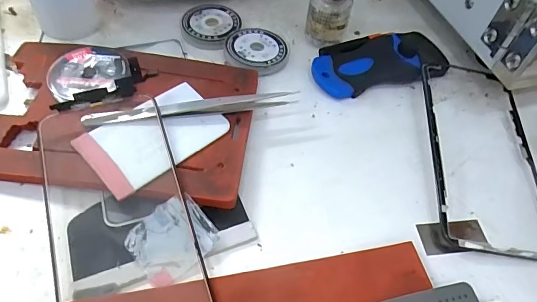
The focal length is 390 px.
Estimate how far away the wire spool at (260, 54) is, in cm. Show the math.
Endpoints: (224, 51), (289, 51)
True span ≈ 4.9 cm
Span in pixels = 289 − 224 = 65 px
Depth = focal length × true span ÷ span in pixels = 390 × 4.9 ÷ 65 = 29.4 cm
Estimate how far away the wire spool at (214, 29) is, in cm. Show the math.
Endpoints: (180, 26), (241, 26)
True span ≈ 4.8 cm
Span in pixels = 241 − 180 = 61 px
Depth = focal length × true span ÷ span in pixels = 390 × 4.8 ÷ 61 = 30.7 cm
